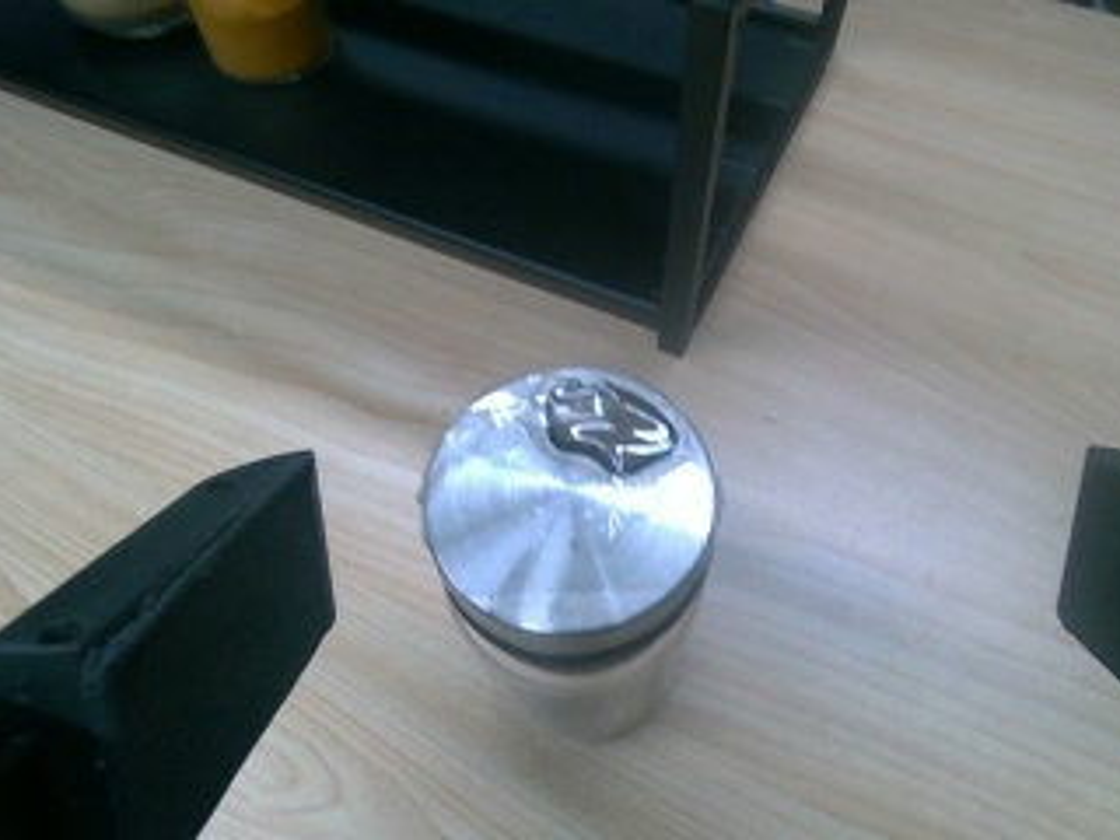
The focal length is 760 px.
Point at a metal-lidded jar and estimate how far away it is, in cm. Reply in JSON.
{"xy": [568, 488], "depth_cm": 15.7}
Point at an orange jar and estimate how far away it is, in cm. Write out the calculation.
Location: (271, 43)
Opposite edges: (208, 42), (330, 42)
Apparent span = 330 - 208 = 122 px
Actual span ≈ 5.8 cm
Depth = focal length · actual span / apparent span = 760 · 5.8 / 122 = 36.1 cm
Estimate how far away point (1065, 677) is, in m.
0.242
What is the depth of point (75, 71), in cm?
38.3
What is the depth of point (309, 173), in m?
0.350
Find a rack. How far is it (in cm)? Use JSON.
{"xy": [554, 134], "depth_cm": 36.9}
